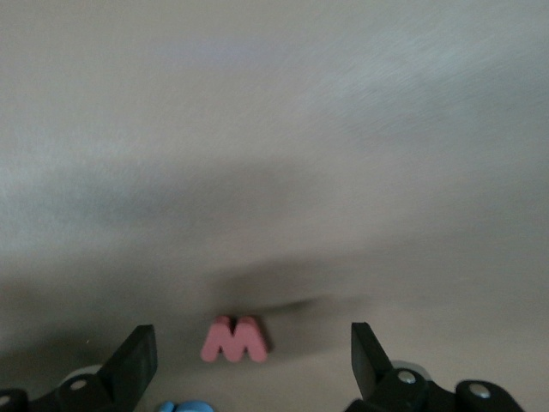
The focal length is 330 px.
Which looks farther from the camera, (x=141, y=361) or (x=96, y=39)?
(x=96, y=39)

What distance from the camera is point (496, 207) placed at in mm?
171

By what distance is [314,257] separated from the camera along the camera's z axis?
17.7cm

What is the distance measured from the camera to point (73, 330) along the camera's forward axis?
0.188m

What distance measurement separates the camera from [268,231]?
0.175m

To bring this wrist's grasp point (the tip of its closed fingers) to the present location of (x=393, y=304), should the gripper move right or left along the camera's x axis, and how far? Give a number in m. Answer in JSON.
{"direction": "right", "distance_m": 0.075}

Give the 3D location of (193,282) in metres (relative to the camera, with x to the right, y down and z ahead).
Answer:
(-0.045, 0.041, 0.181)

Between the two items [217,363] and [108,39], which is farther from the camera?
[217,363]

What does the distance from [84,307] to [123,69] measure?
5.13 inches

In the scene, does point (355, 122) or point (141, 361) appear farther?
point (355, 122)

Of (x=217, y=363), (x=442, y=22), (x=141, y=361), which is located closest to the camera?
(x=141, y=361)

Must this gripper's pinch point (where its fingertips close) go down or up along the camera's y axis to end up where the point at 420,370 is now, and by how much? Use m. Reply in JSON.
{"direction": "down", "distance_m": 0.033}

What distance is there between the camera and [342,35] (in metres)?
0.157

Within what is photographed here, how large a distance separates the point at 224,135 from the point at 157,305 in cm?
10.0

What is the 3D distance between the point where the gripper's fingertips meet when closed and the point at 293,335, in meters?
0.032

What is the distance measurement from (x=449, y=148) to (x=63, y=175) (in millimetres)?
198

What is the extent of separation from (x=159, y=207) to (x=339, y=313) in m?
0.113

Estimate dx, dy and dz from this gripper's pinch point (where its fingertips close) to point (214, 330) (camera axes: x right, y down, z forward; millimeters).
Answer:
(-23, 7, 15)

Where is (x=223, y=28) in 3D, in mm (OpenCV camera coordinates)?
(-25, -85, 157)

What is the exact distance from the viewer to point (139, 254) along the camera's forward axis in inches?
7.02

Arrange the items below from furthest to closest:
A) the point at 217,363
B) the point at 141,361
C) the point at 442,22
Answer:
the point at 217,363, the point at 442,22, the point at 141,361

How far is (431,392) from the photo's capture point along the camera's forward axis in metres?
0.100

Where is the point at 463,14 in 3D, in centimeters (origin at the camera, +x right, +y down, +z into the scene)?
(8.8, -9.1, 15.4)

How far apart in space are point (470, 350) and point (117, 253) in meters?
0.204

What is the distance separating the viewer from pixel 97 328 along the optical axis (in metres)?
0.187

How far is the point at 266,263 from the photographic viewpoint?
0.178 meters
